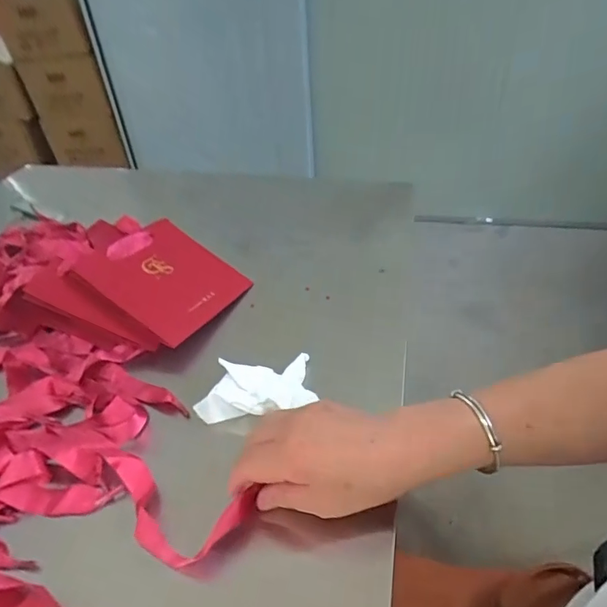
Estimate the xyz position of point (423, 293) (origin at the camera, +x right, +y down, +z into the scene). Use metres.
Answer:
(0.482, -0.040, 1.872)

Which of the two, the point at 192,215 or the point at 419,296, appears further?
the point at 419,296

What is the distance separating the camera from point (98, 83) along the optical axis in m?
1.948

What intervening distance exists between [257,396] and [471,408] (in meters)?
0.174

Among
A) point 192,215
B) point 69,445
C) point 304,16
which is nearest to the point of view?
point 69,445

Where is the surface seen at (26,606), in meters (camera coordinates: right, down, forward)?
(-0.171, 0.187, 0.289)

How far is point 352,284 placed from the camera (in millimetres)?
1841

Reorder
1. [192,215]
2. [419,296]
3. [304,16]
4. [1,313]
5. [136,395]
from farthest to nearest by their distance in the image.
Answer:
1. [419,296]
2. [304,16]
3. [192,215]
4. [1,313]
5. [136,395]

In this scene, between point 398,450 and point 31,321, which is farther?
point 31,321

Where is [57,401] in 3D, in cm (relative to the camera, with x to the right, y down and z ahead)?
(-22.6, 9.0, 42.9)

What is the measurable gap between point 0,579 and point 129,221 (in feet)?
1.225

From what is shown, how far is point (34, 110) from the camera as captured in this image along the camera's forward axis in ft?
6.854

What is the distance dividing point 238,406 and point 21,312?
0.255 metres

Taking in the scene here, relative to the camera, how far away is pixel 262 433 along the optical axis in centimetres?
33.0

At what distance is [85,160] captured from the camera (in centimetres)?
224.1

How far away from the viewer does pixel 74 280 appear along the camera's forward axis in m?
0.475

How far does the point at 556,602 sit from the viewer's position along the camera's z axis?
0.403m

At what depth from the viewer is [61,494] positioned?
36.4 centimetres

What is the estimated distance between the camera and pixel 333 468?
0.301 meters

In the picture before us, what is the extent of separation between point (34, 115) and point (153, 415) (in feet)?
7.252

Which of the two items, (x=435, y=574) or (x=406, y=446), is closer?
(x=406, y=446)

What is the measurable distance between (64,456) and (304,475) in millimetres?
199

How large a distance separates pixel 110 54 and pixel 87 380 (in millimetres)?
1830
